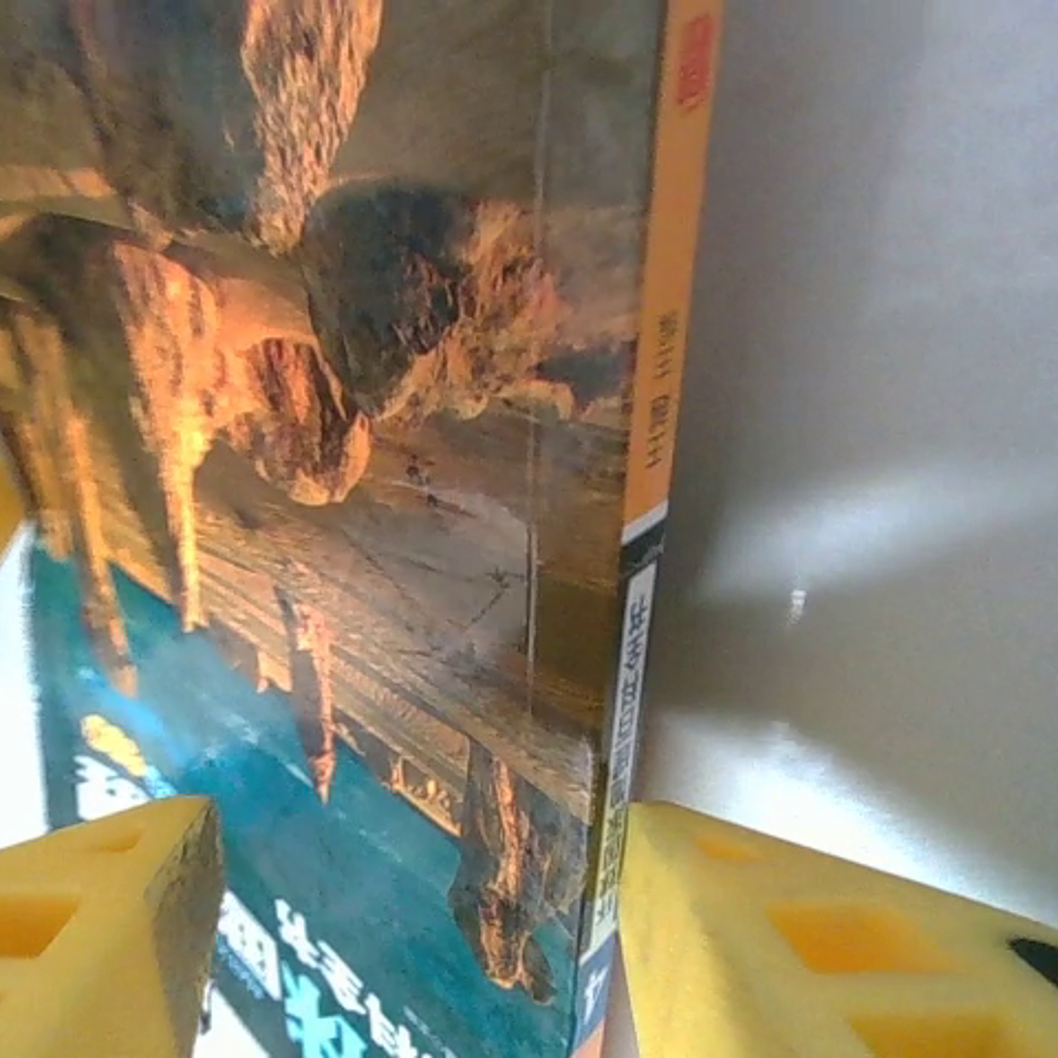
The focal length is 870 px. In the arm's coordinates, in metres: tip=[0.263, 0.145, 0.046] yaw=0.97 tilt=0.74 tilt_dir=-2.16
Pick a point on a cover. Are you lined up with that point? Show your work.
Cover: at (366, 444)
Going straight down, the gripper lands at: (469, 796)
Gap right in the picture: about -0.016 m
Gap up in the picture: about 0.039 m
Picture right, in the arm's axes = (cos(yaw), sin(yaw)) = (cos(0.97), sin(0.97)) = (0.565, 0.825)
Picture up, in the arm's axes = (-sin(yaw), cos(yaw)) = (-0.825, 0.565)
Move = gap right * picture right + gap up * picture up = -0.016 * (0.565, 0.825) + 0.039 * (-0.825, 0.565) = (-0.041, 0.009) m
New position = tip + move = (0.263, 0.145) + (-0.041, 0.009) = (0.222, 0.154) m
Length of the move = sqrt((-0.041)^2 + 0.009^2) = 0.042 m
Lined up (within 0.02 m)? 0.042 >= 0.02, so no
